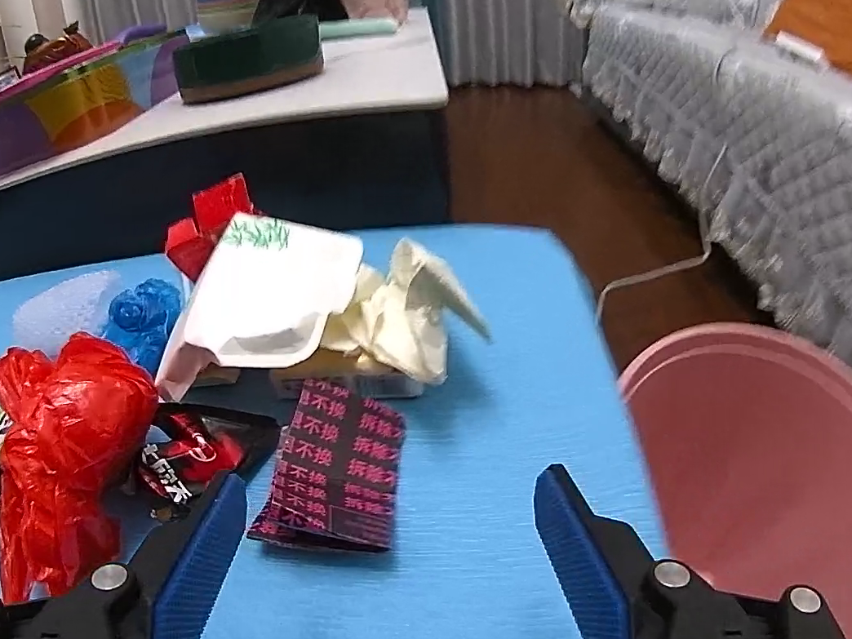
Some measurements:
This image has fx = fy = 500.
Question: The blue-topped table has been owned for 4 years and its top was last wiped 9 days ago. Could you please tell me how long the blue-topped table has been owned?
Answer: 4 years

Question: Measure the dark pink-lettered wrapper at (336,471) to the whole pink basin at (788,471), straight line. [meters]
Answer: 0.371 m

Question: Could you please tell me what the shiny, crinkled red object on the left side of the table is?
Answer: It appears to be a crumpled red plastic bag.

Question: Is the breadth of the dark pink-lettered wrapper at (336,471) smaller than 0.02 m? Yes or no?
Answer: no

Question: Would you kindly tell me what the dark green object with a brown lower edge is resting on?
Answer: It is resting on the white-topped table in the background.

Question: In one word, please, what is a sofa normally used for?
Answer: Sitting

